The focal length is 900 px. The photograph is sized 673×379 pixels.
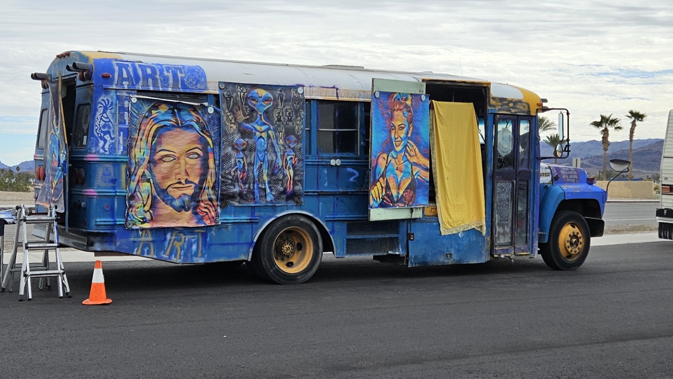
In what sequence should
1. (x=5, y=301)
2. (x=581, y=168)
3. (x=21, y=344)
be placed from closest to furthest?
(x=21, y=344) → (x=5, y=301) → (x=581, y=168)

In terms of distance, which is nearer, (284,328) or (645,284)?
(284,328)

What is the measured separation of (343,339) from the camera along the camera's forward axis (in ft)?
27.9

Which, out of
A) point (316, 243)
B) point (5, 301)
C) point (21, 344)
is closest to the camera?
point (21, 344)

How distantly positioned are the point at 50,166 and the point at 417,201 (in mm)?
5018

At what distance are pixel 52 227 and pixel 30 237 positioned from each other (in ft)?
4.82

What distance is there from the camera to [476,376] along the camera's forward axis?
23.7 feet

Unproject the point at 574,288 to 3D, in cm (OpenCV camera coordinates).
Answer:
(321, 134, 1248)

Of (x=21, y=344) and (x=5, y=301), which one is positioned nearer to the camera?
(x=21, y=344)

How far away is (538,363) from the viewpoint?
7789mm

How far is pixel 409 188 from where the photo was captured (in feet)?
41.4

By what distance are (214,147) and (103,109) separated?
1.50 m

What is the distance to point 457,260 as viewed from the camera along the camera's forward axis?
13218 mm

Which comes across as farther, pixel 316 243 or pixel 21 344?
pixel 316 243

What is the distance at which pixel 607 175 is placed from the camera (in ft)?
204

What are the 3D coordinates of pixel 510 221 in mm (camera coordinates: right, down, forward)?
(2607, 476, 13793)

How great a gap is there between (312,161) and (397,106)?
4.83ft

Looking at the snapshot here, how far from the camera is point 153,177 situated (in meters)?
10.7

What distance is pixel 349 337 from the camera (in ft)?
28.2

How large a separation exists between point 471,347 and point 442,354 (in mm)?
452

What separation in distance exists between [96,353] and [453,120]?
7.09 meters

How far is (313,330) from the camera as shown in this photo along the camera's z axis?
8891 millimetres

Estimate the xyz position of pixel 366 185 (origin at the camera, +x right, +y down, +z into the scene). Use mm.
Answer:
(412, -59, 12443)
